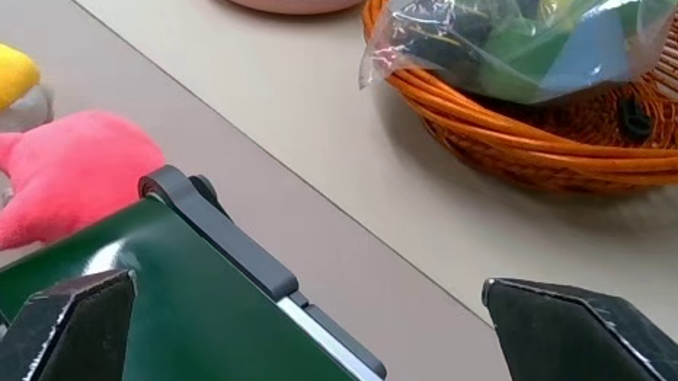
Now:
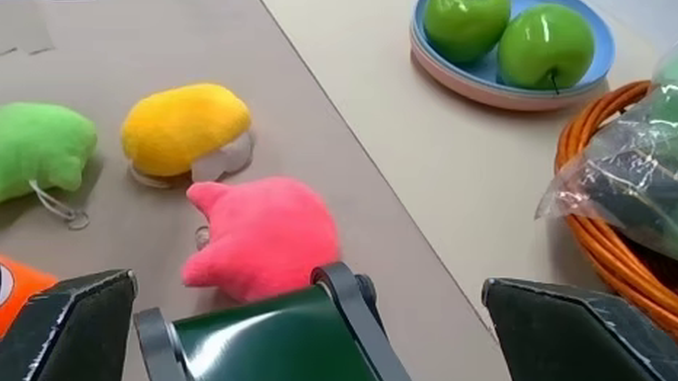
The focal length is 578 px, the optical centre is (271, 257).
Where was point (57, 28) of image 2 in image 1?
out of view
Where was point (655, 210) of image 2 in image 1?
[466, 43]
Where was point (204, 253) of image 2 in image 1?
[10, 208]
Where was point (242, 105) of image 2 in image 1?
[23, 56]
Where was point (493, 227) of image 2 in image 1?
[325, 120]
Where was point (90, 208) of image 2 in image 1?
out of view
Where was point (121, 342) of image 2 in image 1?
on the gripper
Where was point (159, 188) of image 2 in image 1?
out of view
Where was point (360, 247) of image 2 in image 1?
[194, 170]
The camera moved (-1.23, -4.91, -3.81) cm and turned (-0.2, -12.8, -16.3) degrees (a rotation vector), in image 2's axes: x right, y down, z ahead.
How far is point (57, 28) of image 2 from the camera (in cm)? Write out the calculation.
Same point in image 1: out of view, so can't triangulate
Depth ≈ 55.0 cm
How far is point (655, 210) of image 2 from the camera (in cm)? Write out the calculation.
Same point in image 1: (466, 43)
Lens distortion: small
Corrected for the turn = (466, 43) rotated by (0.2, 12.8, 16.3) degrees = (686, 105)
Parallax in y = 105 − 210 = -105 px
Pixels from centre = 105 − 257 = -152 px
Depth = (focal length × move down − pixels from centre × move ahead) / parallax = (578 × (-4.91) − (-152) × (-3.81)) / (-105) = (-2837.98 − 579.12) / (-105) = -3417.1 / (-105) = 32.5 cm
